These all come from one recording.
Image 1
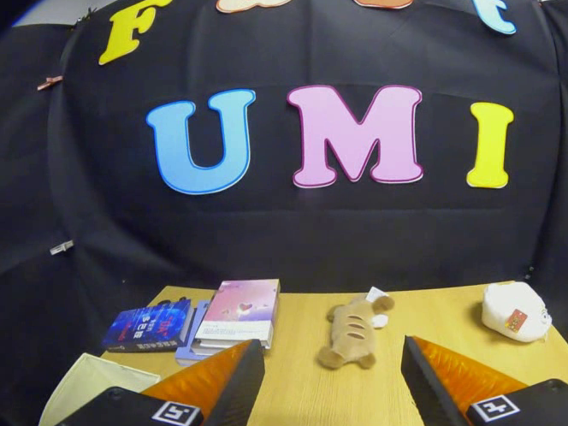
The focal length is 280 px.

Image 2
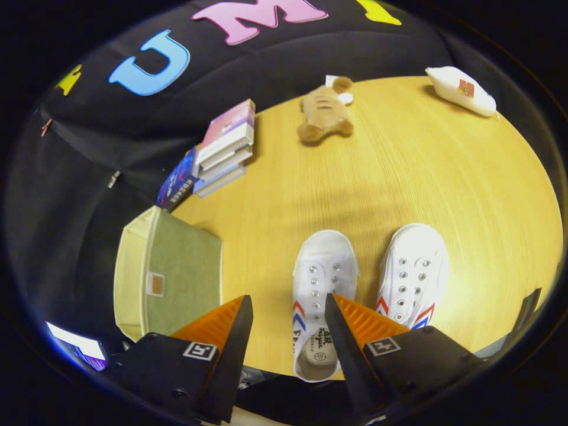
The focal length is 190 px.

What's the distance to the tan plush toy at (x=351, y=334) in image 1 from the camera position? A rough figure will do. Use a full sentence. The estimated depth of the tan plush toy at (x=351, y=334) in image 1 from the camera is 51 cm.
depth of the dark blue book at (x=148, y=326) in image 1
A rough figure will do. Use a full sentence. Looking through the camera, the dark blue book at (x=148, y=326) in image 1 is about 62 cm away.
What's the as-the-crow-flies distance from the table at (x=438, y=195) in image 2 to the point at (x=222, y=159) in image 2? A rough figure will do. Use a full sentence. Going straight from the table at (x=438, y=195) in image 2 to the point at (x=222, y=159) in image 2 covers 45 cm.
